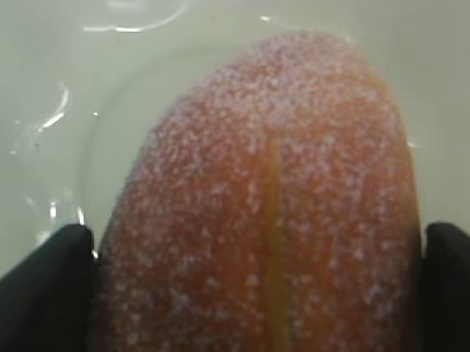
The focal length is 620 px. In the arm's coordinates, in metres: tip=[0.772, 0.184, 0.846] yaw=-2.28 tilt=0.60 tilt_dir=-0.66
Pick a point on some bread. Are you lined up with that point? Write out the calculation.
Bread: pixel (255, 305)
Where the gripper would land if lowered straight down: (258, 268)
Error right in the picture ≈ 0.000 m
Error up in the picture ≈ -0.005 m
Picture right, in the arm's axes = (cos(yaw), sin(yaw)) = (cos(-2.28), sin(-2.28)) = (-0.651, -0.759)
Picture up, in the arm's axes = (-sin(yaw), cos(yaw)) = (0.759, -0.651)
Move = error right × picture right + error up × picture up = 0.000 × (-0.651, -0.759) + (-0.005) × (0.759, -0.651) = (-0.004, 0.003) m
New position = tip + move = (0.772, 0.184) + (-0.004, 0.003) = (0.768, 0.187) m
Distance to move = √((-0.004)² + 0.003²) = 0.005 m
Lined up (within 0.02 m)? 0.005 < 0.02, so yes
